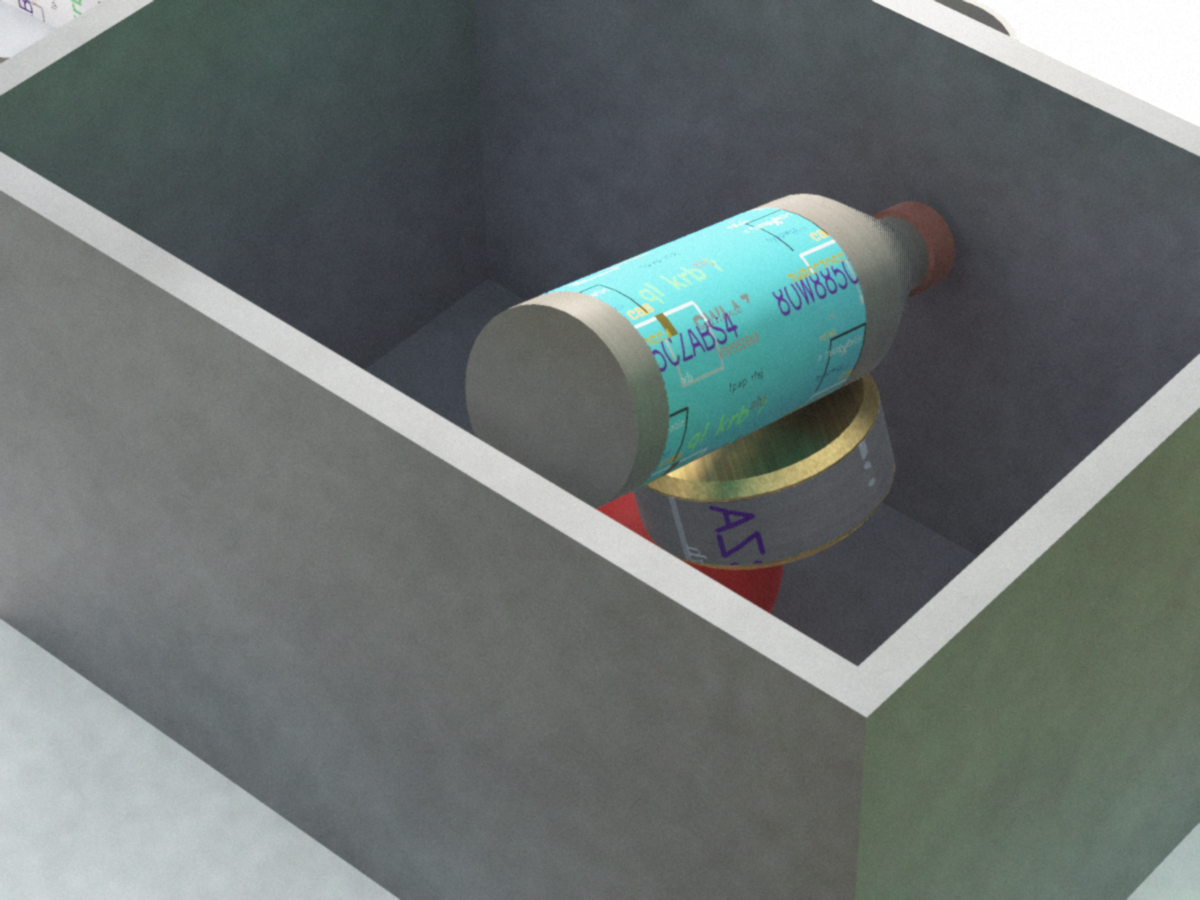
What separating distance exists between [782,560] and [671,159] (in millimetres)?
200

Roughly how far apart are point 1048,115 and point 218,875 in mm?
367

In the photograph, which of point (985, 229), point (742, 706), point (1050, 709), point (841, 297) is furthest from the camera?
point (985, 229)

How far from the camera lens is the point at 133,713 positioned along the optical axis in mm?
1142

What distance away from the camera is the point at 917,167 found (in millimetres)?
1096

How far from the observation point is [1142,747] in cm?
102.0

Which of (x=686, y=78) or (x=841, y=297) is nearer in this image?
(x=841, y=297)

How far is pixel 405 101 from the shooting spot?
1205 millimetres

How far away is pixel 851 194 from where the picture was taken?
1.126 meters

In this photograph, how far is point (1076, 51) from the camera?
4.628ft

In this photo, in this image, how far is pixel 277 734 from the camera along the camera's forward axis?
1.076 metres

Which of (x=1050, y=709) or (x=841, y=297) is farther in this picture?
(x=841, y=297)

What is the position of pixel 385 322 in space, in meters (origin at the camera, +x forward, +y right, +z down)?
(1.261, -0.082, -0.049)

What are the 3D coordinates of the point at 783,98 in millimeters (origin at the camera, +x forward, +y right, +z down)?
(1123, 63, -120)

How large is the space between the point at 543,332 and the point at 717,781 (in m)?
0.139

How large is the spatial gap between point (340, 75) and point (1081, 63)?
38.1 centimetres

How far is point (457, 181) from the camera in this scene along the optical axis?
1.255 m

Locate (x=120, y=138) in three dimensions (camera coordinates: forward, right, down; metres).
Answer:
(1.091, -0.159, -0.103)

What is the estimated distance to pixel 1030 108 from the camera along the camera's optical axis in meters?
1.045

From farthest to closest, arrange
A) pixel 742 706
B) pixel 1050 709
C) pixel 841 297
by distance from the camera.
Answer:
pixel 841 297 → pixel 1050 709 → pixel 742 706

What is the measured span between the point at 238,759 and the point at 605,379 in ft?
0.801

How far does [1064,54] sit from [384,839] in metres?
0.527
